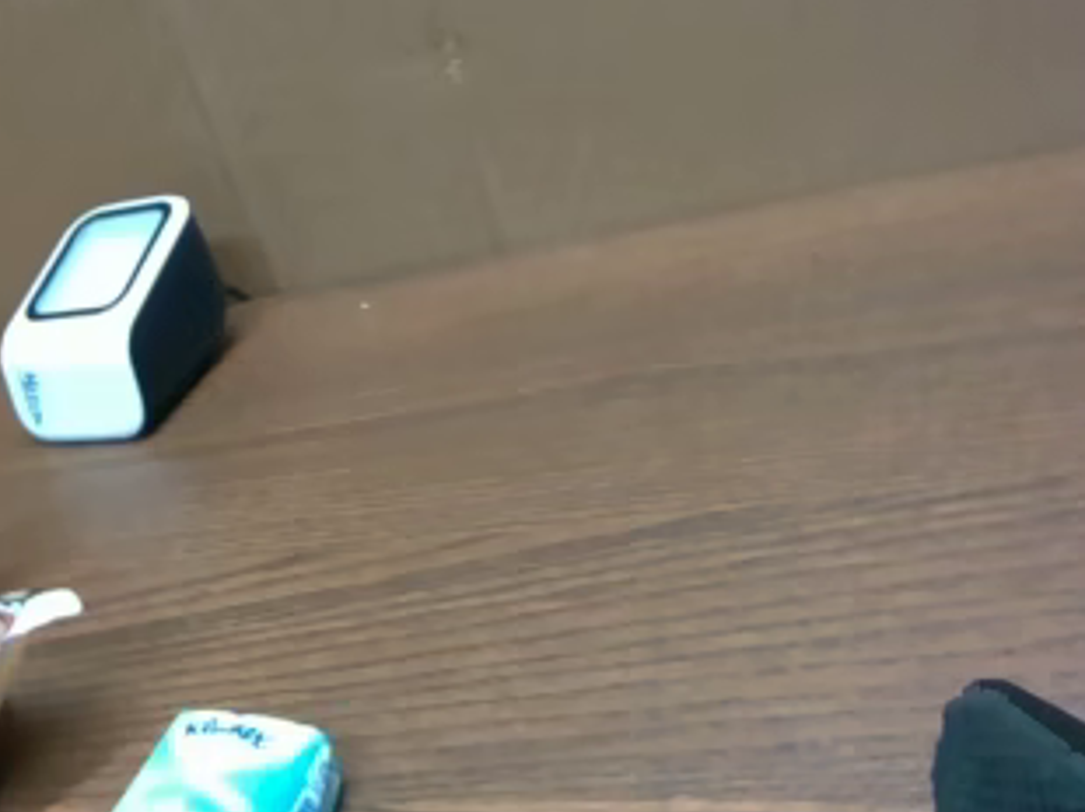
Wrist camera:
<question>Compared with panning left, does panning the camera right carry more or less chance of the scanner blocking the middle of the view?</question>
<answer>less</answer>
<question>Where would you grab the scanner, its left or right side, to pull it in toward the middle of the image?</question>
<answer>right</answer>
